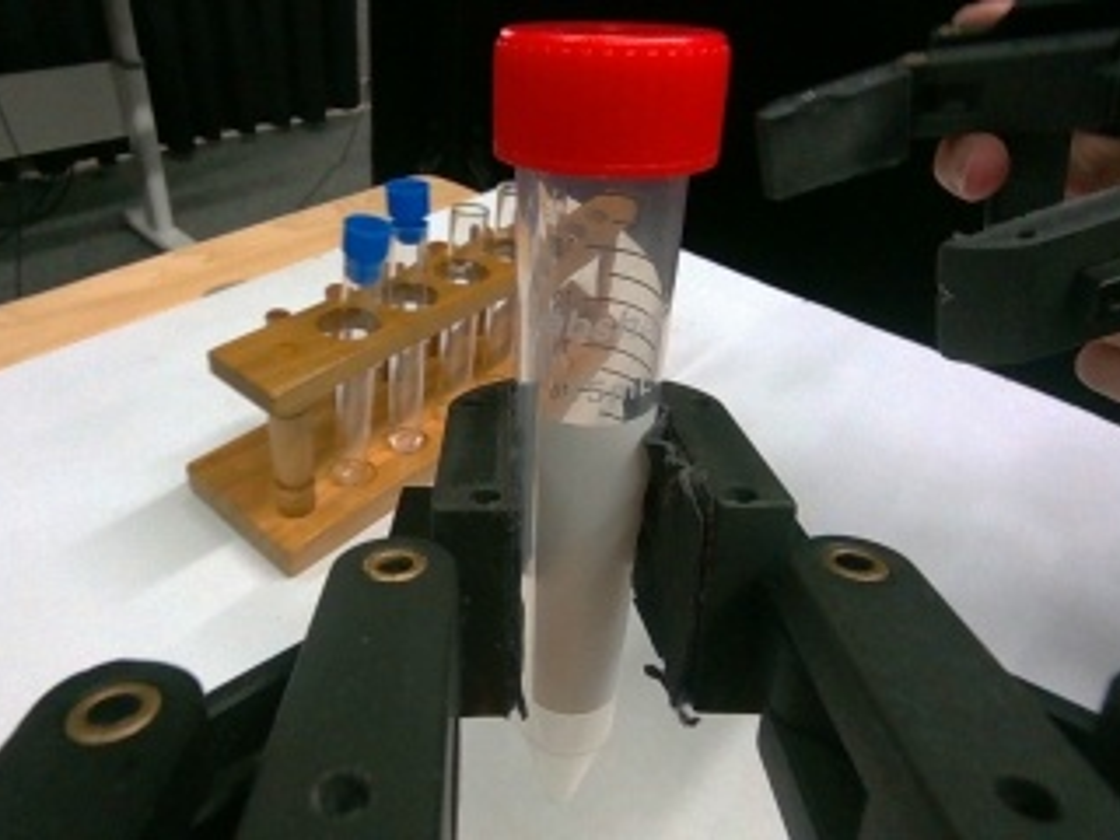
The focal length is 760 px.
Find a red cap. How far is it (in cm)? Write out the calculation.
Location: (607, 89)
Edge pixels: (495, 99), (722, 99)
Span in the image = 722 - 495 = 227 px
Real span ≈ 2.1 cm
Depth = focal length · real span / span in the image = 760 · 2.1 / 227 = 7.0 cm
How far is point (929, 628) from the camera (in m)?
0.06
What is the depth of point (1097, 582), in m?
0.32
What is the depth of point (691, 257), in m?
0.53
